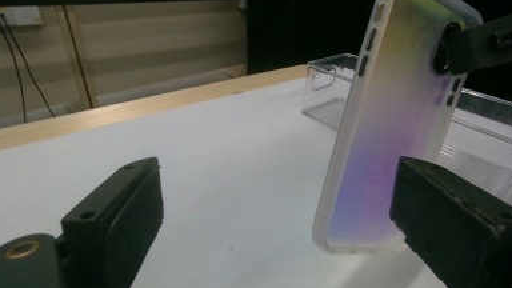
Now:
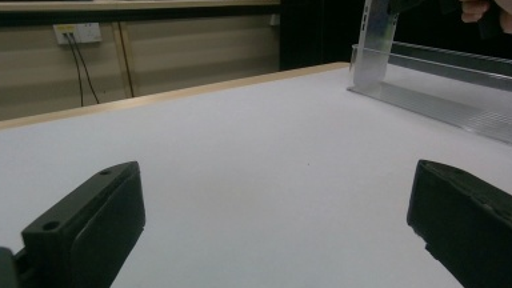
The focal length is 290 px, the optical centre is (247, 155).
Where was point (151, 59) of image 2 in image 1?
[104, 45]
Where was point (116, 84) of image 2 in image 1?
[65, 73]
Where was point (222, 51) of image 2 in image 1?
[185, 36]
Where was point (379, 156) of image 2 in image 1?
hidden
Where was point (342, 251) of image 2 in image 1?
out of view
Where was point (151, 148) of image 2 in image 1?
[27, 221]
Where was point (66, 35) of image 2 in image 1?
out of view
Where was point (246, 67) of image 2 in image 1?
[212, 54]
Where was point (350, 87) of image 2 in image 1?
[305, 109]
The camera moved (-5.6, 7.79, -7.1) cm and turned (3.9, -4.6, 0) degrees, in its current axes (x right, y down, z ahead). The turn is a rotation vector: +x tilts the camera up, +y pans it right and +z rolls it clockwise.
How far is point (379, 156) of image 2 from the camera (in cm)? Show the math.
Match in image 1: hidden, so can't triangulate
Estimated depth ≈ 31.1 cm
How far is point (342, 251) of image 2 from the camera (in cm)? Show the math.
Match in image 1: out of view, so can't triangulate
Estimated depth ≈ 20.2 cm
